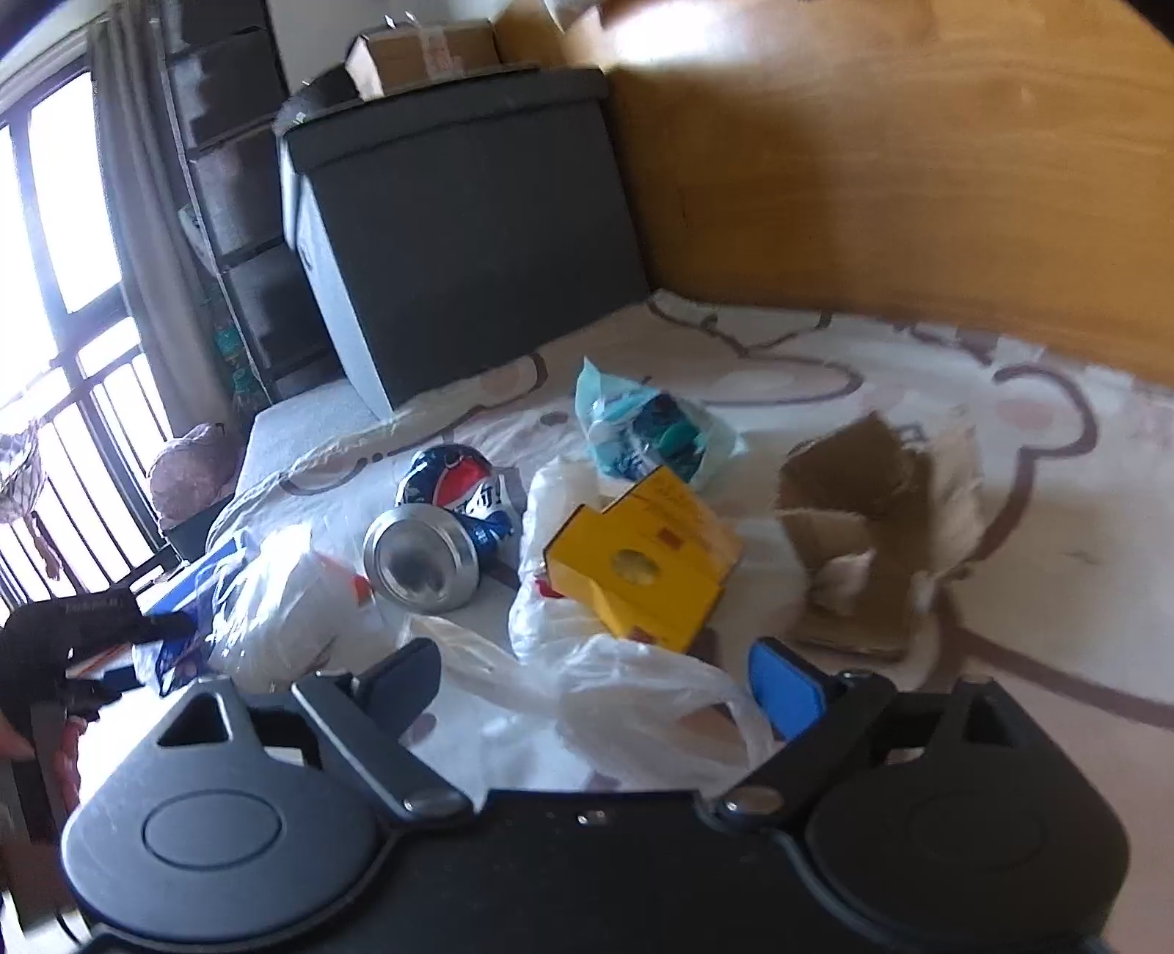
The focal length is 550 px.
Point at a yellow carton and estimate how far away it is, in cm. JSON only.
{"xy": [650, 561], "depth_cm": 17.6}
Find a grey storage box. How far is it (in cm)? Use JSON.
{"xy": [458, 223], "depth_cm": 49.2}
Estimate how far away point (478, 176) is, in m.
0.48
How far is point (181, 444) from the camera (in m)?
1.09
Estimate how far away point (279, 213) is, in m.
0.92
